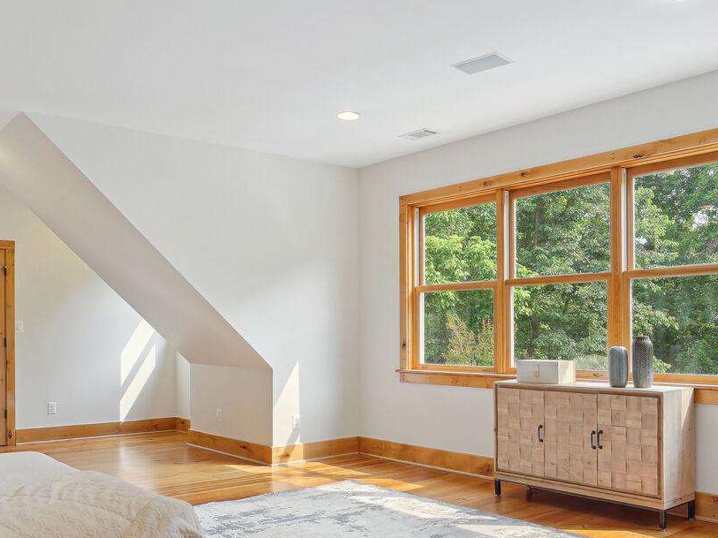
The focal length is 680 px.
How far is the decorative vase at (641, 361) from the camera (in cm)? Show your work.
Edges: (642, 335), (642, 388)
Real size ≈ 33.1 cm
Size in pixels = 388 − 335 = 53 px
Depth = focal length × real size ÷ size in pixels = 680 × 33.1 ÷ 53 = 424.7 cm
